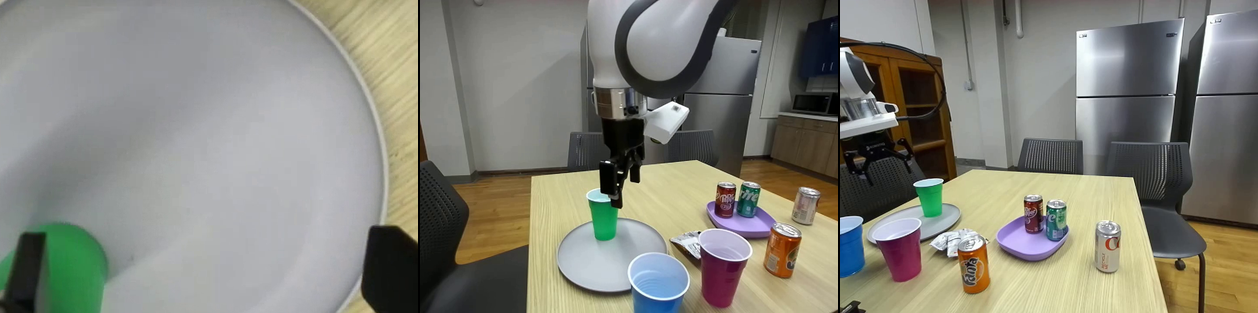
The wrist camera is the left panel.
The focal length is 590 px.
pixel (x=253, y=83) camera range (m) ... 0.324
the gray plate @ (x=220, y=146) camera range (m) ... 0.333
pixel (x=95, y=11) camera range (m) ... 0.313
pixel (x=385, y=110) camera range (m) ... 0.328
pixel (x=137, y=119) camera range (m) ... 0.329
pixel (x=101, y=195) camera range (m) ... 0.341
